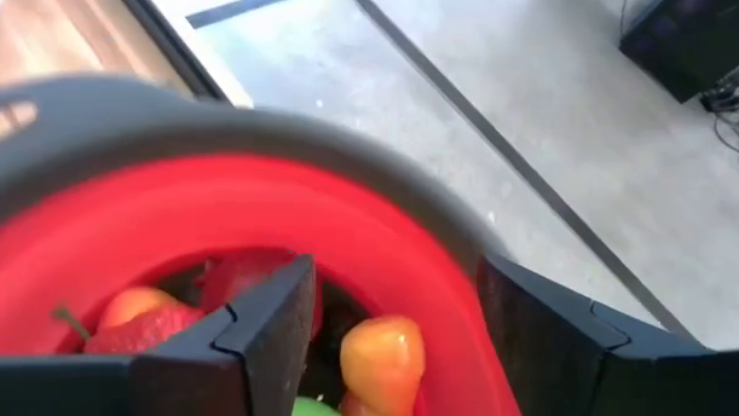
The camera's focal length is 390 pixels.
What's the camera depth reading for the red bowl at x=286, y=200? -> ~0.151 meters
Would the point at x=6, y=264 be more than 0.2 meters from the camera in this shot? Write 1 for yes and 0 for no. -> 0
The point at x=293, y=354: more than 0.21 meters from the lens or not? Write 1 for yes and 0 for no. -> 0
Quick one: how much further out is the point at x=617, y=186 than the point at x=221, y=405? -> ~1.595 meters
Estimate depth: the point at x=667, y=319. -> ~1.425 meters
